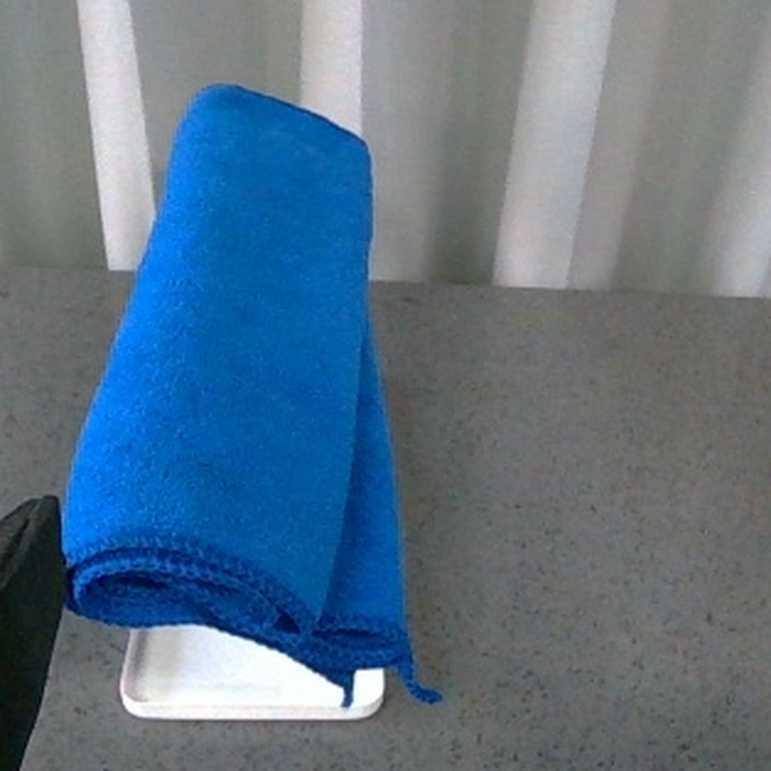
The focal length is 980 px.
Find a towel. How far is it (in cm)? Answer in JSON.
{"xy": [232, 369], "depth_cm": 34.7}
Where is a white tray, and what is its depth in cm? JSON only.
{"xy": [224, 683], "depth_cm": 40.6}
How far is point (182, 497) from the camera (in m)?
0.296
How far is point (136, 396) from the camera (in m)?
0.329
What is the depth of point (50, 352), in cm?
61.8
